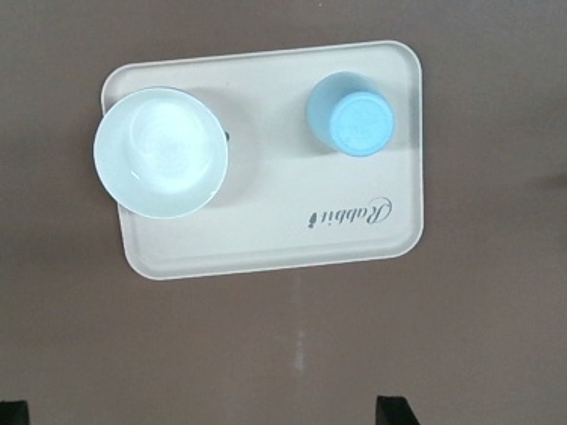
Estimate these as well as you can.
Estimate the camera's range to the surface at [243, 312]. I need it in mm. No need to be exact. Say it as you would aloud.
Six hundred thirty-one millimetres

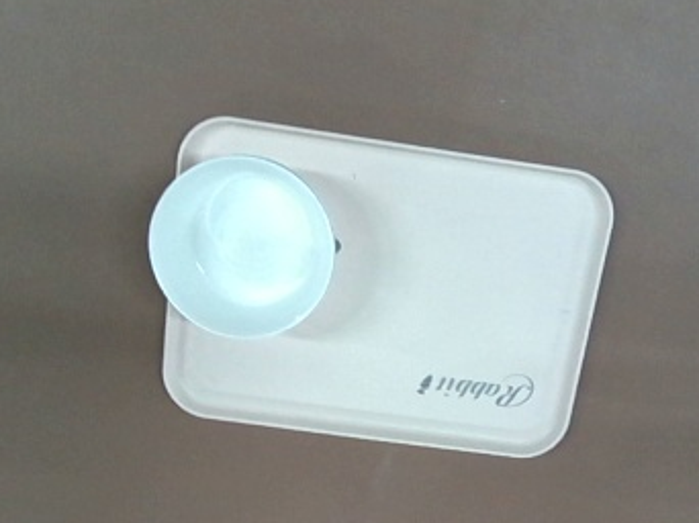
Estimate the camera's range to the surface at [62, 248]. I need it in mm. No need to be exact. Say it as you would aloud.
Five hundred eighty-one millimetres

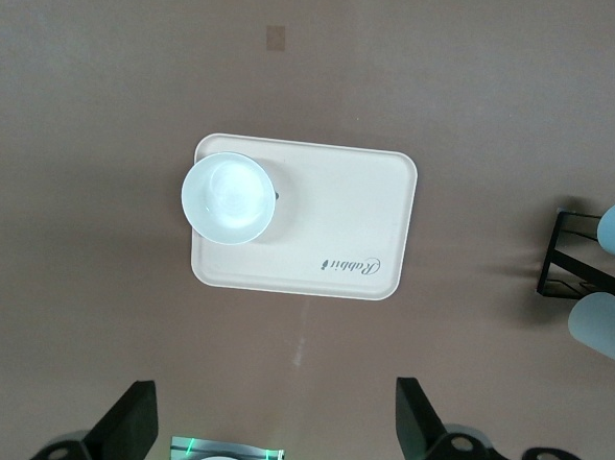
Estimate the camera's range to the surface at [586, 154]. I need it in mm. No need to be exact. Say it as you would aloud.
Five hundred seventy millimetres

